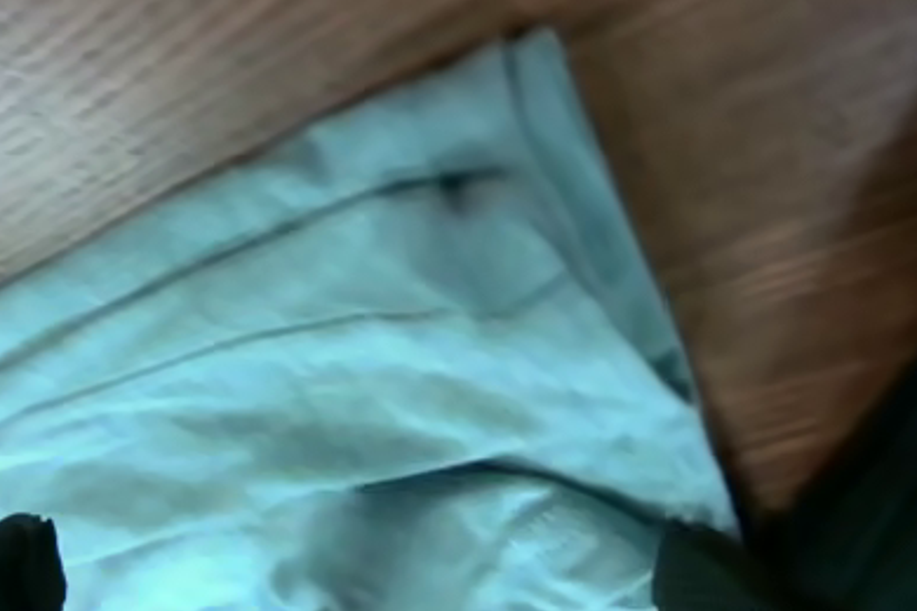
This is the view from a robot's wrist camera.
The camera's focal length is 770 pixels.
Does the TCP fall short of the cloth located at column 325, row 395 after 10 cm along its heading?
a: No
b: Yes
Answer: a
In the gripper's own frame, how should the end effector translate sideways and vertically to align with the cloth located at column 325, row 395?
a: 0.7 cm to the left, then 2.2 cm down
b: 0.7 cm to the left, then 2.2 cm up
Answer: a
